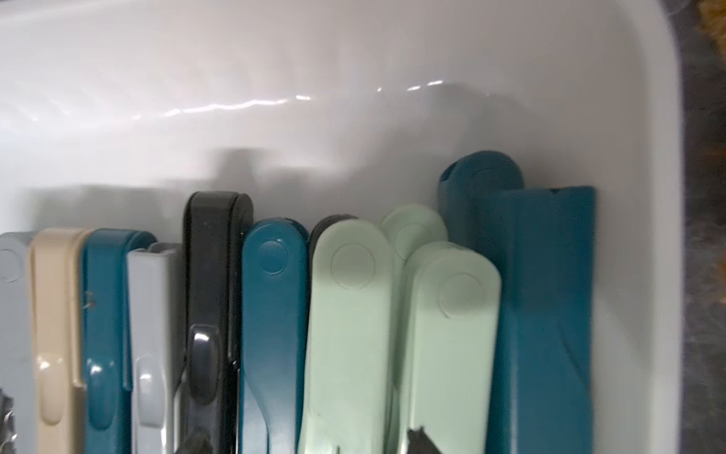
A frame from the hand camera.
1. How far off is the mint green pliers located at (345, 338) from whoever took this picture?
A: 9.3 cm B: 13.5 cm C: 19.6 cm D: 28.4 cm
B
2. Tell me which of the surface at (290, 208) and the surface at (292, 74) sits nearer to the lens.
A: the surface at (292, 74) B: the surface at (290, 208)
A
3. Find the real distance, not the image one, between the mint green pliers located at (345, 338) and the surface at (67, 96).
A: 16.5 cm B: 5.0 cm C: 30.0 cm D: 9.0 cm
A
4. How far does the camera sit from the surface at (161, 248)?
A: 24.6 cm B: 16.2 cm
B
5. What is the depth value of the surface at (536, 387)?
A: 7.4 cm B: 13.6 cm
B
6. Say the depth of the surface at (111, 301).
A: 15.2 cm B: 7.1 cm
A
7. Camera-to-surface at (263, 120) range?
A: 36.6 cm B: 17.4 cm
B
